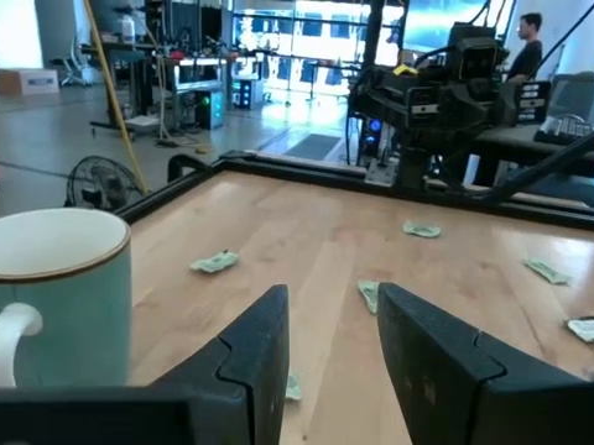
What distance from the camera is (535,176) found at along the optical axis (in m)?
0.67

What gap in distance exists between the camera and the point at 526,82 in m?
0.53

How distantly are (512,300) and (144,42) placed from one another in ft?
15.28

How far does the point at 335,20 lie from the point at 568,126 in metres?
4.15

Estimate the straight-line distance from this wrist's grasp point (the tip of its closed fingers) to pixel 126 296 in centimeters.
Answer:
19.8

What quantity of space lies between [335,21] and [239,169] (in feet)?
14.94

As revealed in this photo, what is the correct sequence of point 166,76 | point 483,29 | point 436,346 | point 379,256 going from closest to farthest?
point 436,346 < point 379,256 < point 483,29 < point 166,76

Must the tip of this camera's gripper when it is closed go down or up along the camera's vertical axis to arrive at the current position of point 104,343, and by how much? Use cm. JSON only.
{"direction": "down", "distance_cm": 5.7}

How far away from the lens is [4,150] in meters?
3.57

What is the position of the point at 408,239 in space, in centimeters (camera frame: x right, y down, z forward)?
(16.1, 2.4, 57.6)

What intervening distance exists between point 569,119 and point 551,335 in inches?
45.54

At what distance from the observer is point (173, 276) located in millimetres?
431

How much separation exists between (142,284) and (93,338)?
6.76 inches

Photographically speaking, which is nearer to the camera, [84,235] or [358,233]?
[84,235]

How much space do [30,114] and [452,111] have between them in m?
5.82

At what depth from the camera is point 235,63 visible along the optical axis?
508.4cm

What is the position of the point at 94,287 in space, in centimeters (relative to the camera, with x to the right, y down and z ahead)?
(-11.7, 3.7, 22.8)

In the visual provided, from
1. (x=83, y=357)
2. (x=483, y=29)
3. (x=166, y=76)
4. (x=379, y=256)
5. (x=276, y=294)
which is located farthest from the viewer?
(x=166, y=76)

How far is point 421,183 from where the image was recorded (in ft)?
2.42

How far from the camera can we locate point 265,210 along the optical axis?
24.73 inches

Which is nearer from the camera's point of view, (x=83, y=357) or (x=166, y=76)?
(x=83, y=357)

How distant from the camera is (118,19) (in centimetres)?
413.8

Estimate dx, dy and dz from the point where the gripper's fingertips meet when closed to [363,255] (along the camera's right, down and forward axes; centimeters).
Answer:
(7.6, 2.2, 40.9)

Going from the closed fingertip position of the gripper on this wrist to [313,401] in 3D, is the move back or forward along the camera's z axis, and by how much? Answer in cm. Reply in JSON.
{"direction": "forward", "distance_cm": 18.2}

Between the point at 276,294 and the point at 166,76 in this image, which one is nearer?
the point at 276,294

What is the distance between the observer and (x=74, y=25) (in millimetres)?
5750

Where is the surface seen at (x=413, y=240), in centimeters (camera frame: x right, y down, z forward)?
(16.7, 2.6, 57.3)
